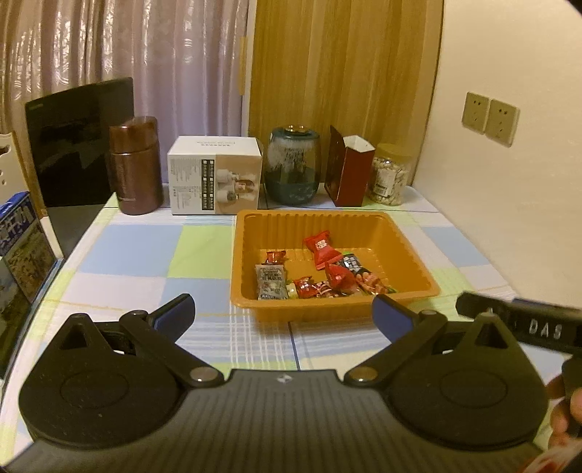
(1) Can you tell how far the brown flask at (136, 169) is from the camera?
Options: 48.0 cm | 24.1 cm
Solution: 48.0 cm
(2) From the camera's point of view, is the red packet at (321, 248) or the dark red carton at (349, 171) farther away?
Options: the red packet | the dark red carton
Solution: the dark red carton
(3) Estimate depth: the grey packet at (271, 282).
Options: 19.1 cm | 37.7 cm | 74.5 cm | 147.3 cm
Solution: 37.7 cm
